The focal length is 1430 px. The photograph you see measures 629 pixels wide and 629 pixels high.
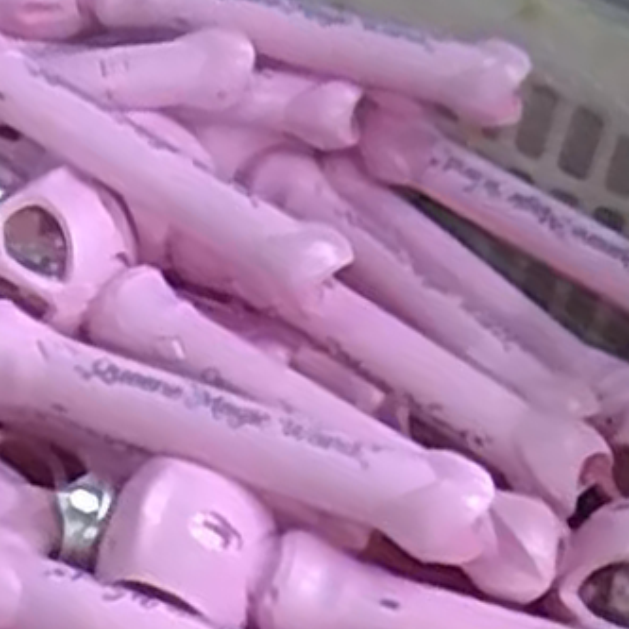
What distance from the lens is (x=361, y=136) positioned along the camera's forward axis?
0.87 metres

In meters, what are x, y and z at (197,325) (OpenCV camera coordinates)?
(-0.060, 0.006, 0.735)

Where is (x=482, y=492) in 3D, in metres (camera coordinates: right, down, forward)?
(0.073, 0.077, 0.638)

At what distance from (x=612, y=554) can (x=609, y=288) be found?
0.20 meters

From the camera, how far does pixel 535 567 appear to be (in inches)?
26.51

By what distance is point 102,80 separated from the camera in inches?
31.38

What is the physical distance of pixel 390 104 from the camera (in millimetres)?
872

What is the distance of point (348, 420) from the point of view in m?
0.72

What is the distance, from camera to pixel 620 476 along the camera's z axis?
2.446 feet

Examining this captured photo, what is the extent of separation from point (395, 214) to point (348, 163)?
0.05 m

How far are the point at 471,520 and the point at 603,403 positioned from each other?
0.17m

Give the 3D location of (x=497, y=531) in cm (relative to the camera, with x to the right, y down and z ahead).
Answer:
(8.2, 9.7, 66.4)

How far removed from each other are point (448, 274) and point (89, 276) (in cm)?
20.8

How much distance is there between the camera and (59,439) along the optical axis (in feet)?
2.47

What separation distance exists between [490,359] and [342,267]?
10.1 cm

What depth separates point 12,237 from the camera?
74.3cm

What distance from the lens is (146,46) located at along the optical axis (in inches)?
31.85

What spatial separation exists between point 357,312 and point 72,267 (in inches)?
6.01
